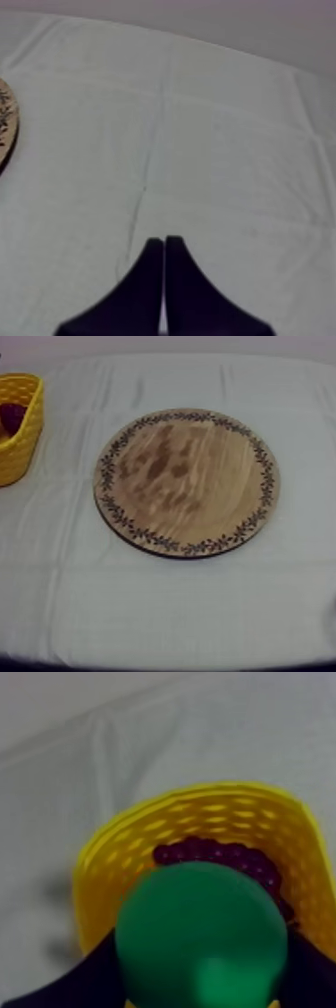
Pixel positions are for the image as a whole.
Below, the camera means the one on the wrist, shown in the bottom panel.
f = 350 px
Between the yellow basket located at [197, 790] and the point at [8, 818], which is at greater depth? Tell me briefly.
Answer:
The farther one is the point at [8, 818].
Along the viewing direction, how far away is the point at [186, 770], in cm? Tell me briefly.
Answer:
Approximately 38 cm.
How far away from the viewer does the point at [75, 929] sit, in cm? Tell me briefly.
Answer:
Roughly 38 cm.
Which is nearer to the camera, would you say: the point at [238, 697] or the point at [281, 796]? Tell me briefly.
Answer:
The point at [281, 796].
